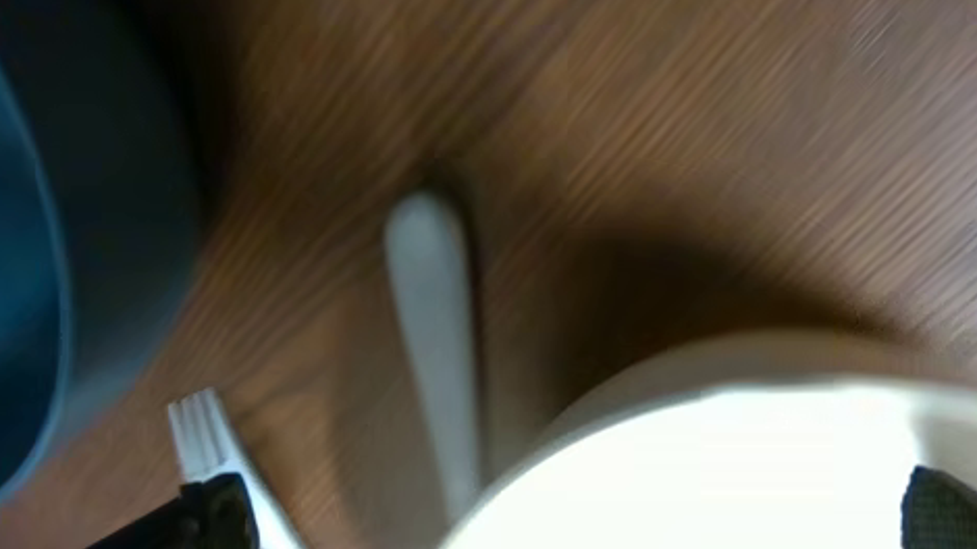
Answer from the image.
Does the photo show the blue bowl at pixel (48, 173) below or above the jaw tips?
above
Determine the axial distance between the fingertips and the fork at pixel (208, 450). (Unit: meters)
0.101 m
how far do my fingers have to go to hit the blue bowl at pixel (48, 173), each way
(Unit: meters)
left: 0.097 m, up: 0.034 m and forward: 0.049 m
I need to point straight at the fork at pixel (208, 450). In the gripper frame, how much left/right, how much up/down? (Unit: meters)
left: 0.115 m and down: 0.075 m
